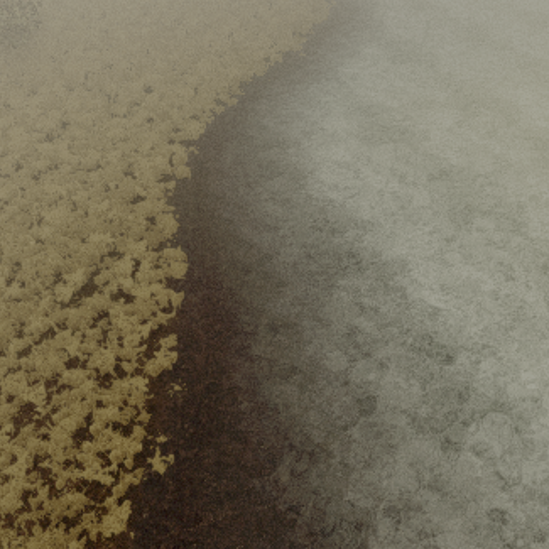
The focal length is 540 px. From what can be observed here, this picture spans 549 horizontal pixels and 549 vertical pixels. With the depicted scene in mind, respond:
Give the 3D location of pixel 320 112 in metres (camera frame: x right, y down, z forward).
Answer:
(1.85, -6.58, 21.01)

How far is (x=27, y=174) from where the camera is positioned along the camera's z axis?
17993 millimetres

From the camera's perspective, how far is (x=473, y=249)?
16.1 meters

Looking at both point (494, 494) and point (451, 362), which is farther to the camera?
point (451, 362)

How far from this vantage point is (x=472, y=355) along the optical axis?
1364 centimetres

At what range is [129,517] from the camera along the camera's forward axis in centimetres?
1141

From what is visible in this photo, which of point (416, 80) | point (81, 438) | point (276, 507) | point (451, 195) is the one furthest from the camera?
point (416, 80)

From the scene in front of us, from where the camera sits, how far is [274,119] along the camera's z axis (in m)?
20.6

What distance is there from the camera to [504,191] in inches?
709

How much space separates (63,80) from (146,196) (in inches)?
310

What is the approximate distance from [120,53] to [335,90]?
9509 millimetres

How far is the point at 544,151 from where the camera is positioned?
64.8 ft

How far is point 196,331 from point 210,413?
7.12 feet

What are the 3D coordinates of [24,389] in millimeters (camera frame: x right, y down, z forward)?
(-5192, 2277, 12856)

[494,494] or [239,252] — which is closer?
[494,494]

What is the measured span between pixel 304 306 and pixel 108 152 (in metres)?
8.87

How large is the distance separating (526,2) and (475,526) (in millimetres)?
31532

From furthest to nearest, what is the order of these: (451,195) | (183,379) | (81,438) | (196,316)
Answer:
(451,195) → (196,316) → (183,379) → (81,438)

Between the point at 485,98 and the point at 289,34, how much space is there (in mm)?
9963

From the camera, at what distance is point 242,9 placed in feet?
87.7

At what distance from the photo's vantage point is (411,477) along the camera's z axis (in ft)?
38.5

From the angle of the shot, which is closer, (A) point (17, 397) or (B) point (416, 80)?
(A) point (17, 397)

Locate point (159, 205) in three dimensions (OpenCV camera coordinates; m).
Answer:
(-3.34, -2.17, 16.55)
